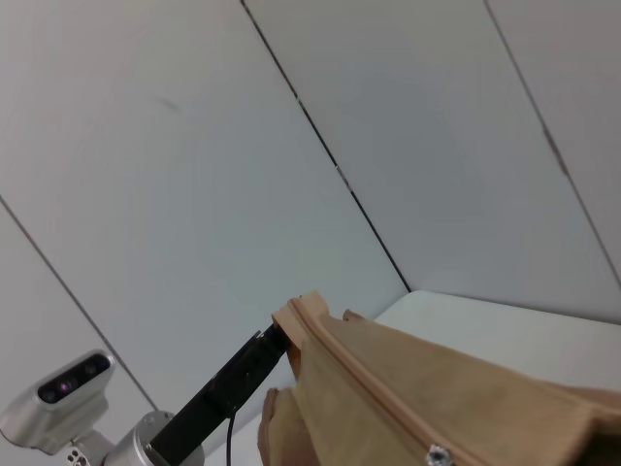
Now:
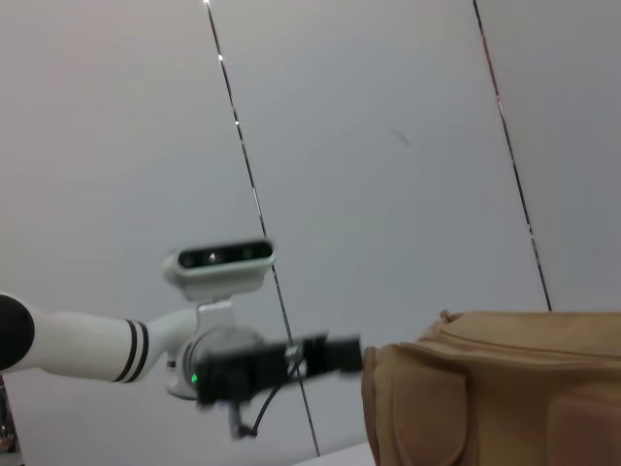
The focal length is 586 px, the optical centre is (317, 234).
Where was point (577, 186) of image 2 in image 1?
[359, 109]
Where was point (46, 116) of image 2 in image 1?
out of view
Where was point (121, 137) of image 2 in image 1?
out of view
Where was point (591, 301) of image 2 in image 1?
[404, 215]
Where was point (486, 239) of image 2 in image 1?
[292, 183]
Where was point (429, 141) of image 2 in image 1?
[199, 99]
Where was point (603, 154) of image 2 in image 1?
[371, 72]
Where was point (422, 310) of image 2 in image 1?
[252, 277]
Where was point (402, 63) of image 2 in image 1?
[137, 18]
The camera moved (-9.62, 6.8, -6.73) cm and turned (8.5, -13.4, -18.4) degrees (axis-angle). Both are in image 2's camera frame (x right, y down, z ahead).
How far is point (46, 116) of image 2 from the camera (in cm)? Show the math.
In image 1: out of view, so can't triangulate
Estimated depth ≈ 81.4 cm
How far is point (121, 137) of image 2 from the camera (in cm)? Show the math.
In image 1: out of view, so can't triangulate
Estimated depth ≈ 83.1 cm
